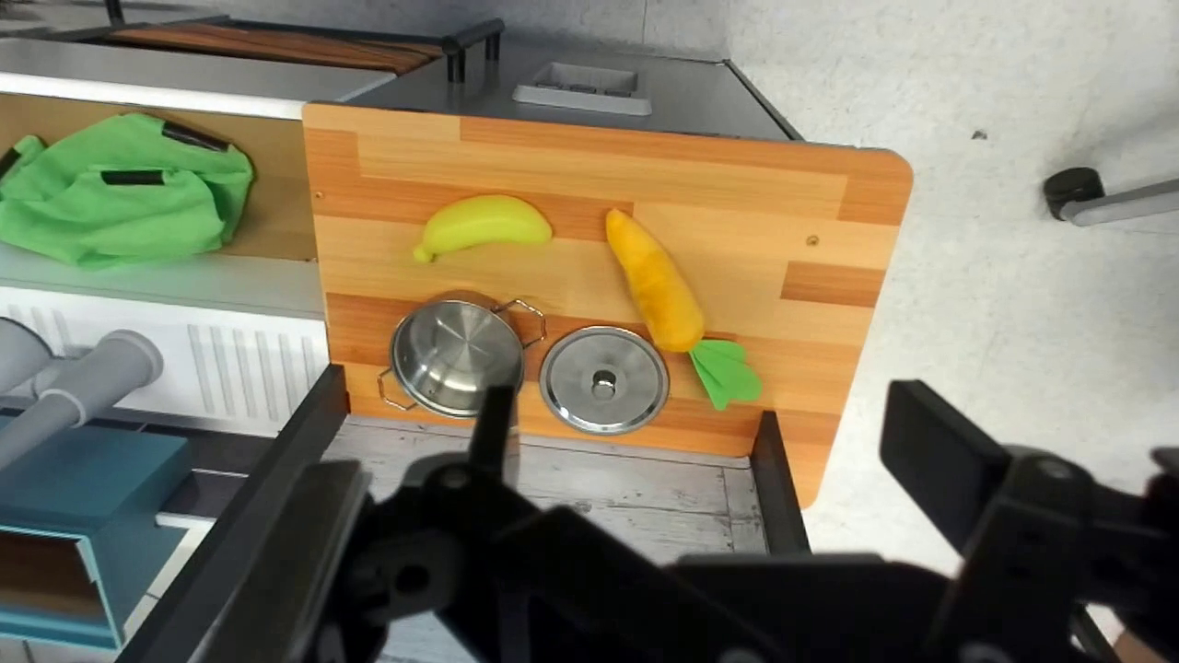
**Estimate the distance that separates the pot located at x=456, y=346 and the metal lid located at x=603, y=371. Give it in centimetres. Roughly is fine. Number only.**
11

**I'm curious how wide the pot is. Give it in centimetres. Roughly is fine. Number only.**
10

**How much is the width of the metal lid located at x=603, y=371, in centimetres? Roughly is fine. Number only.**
10

